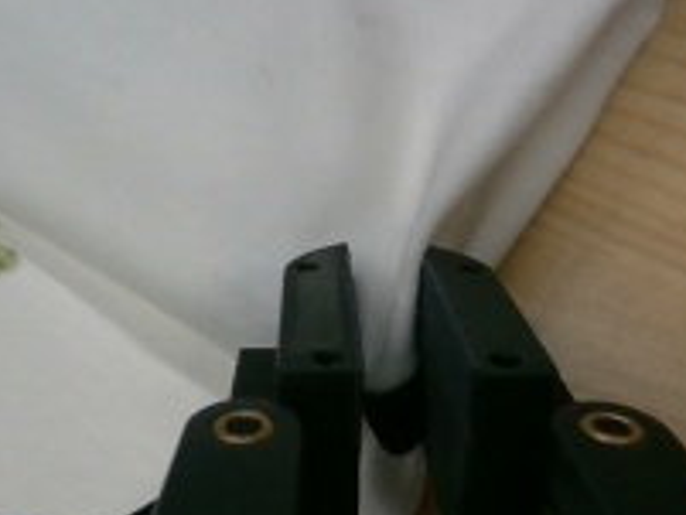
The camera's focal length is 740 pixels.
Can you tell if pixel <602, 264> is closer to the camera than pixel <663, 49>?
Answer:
yes
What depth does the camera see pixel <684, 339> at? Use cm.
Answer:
about 11.5 cm
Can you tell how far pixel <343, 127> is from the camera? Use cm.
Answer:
about 14.3 cm
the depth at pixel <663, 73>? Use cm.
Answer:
about 14.4 cm
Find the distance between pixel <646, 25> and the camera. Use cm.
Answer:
about 14.8 cm
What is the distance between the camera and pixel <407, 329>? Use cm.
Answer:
about 9.7 cm
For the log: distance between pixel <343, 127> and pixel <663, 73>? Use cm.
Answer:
about 6.2 cm
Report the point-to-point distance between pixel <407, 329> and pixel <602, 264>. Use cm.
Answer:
about 4.6 cm
